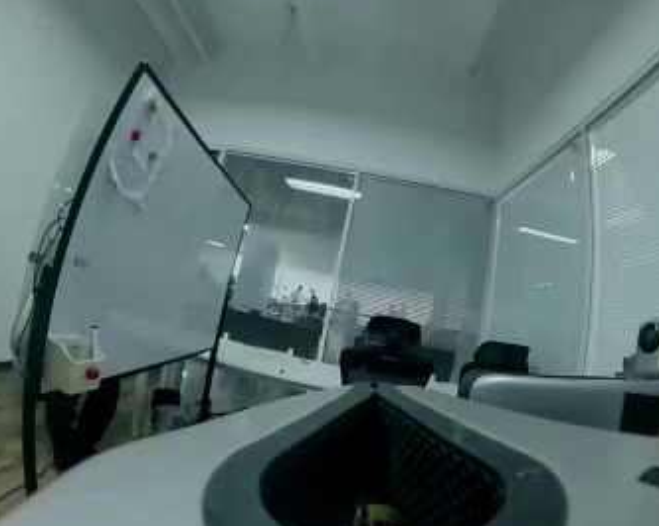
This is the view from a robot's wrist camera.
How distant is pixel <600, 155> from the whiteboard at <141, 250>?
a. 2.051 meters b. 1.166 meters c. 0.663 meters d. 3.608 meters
a
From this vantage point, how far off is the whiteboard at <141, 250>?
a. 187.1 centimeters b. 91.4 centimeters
b
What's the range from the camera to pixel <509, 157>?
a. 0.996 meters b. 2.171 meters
b
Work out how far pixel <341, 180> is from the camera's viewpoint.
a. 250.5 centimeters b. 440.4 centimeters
a
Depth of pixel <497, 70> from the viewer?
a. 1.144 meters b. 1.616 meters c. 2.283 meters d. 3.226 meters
c
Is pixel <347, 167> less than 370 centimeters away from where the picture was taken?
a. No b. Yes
b
